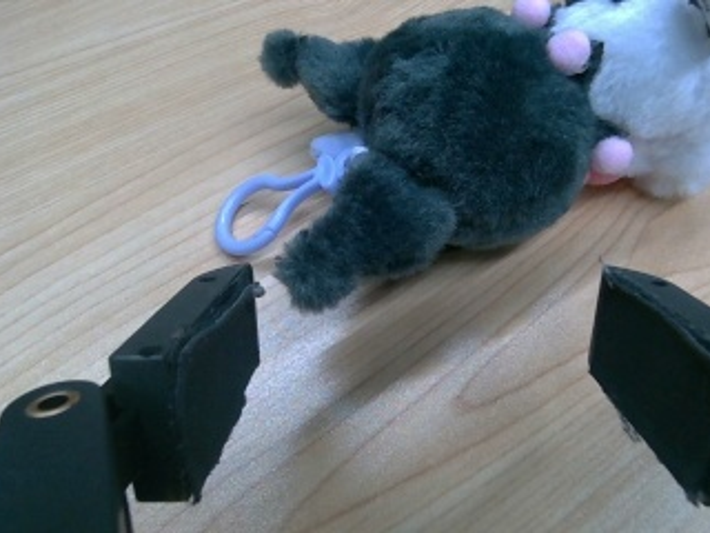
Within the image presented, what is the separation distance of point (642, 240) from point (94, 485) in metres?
0.142

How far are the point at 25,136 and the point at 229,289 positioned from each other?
153 millimetres

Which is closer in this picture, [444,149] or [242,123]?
[444,149]

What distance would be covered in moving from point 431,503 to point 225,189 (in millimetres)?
114

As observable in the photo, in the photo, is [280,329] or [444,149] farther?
[280,329]

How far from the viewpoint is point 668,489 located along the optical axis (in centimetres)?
10.1

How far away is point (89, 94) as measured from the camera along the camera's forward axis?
0.198 meters

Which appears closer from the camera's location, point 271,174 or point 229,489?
point 229,489

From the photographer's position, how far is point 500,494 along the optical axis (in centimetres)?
10.5

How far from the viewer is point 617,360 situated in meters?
0.085

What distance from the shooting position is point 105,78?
20.3 cm

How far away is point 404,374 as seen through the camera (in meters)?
0.122

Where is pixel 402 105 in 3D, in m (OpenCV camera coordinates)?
(0.011, -0.038, 0.112)

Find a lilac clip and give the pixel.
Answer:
[267,212]

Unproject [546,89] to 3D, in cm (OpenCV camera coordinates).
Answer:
(4.4, -4.0, 10.8)

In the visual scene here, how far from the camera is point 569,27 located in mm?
114

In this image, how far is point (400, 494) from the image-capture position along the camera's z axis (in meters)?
0.107

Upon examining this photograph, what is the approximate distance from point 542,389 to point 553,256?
0.040m
